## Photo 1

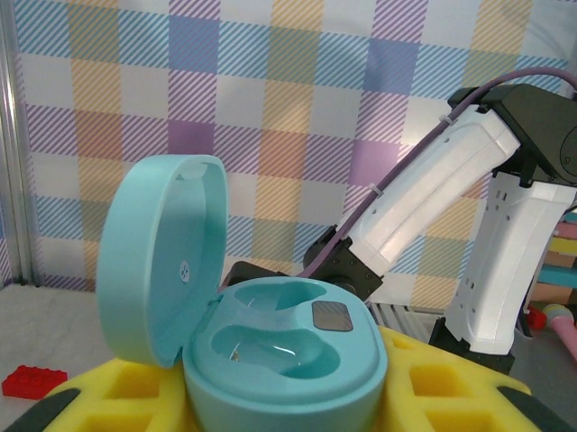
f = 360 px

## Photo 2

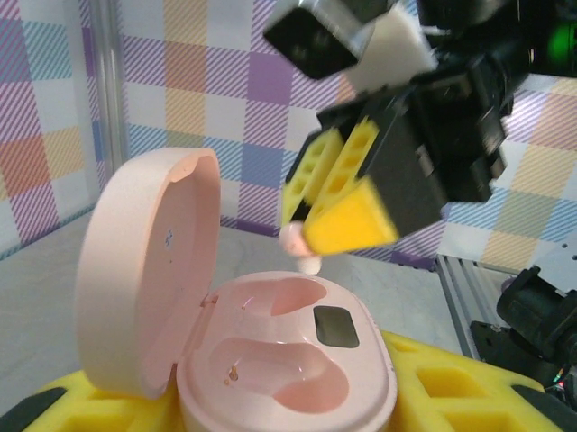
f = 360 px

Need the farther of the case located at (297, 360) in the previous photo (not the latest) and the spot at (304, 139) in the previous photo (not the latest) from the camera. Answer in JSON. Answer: {"estimate": "spot at (304, 139) in the previous photo (not the latest)"}
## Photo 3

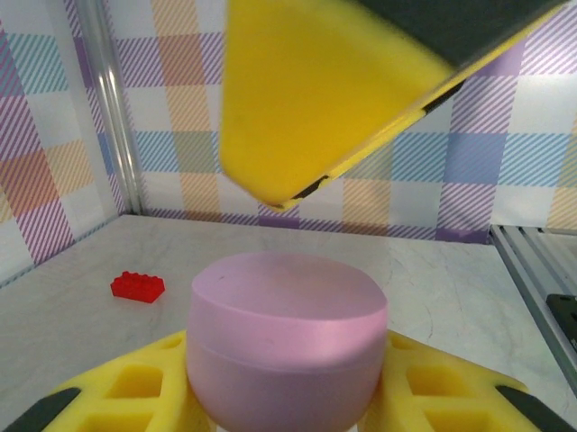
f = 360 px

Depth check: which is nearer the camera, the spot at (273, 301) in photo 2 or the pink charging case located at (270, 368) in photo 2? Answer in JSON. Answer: {"estimate": "pink charging case located at (270, 368) in photo 2"}
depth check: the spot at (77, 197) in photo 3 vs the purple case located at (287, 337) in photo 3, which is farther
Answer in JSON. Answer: {"estimate": "spot at (77, 197) in photo 3"}
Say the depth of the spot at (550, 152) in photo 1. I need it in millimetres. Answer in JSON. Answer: {"estimate_mm": 302}
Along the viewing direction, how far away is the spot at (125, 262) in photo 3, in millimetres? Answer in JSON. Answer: {"estimate_mm": 566}
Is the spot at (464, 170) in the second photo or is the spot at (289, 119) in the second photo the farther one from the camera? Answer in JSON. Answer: {"estimate": "spot at (289, 119) in the second photo"}
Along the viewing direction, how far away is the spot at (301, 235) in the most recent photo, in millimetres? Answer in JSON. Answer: {"estimate_mm": 626}
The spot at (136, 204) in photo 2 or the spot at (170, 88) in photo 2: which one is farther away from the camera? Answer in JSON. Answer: {"estimate": "spot at (170, 88) in photo 2"}
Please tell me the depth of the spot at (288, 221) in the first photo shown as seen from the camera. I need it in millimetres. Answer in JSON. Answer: {"estimate_mm": 716}
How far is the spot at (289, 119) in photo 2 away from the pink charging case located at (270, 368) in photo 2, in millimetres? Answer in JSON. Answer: {"estimate_mm": 675}
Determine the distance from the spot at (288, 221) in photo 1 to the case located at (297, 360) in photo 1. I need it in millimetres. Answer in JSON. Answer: {"estimate_mm": 645}
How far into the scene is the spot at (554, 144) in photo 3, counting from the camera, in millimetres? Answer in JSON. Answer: {"estimate_mm": 558}
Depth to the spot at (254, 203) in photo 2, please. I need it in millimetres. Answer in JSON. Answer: {"estimate_mm": 793}
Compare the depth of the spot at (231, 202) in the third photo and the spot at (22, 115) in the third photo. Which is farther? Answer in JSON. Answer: {"estimate": "spot at (231, 202) in the third photo"}
